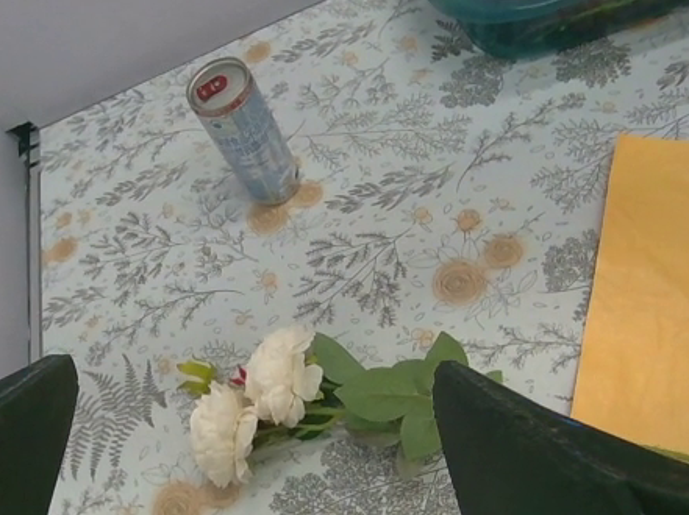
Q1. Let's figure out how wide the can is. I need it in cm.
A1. 4.9 cm

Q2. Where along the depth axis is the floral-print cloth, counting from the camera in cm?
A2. 50.1 cm

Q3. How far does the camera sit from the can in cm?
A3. 45.0 cm

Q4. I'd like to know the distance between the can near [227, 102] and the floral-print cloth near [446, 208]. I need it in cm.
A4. 19.7 cm

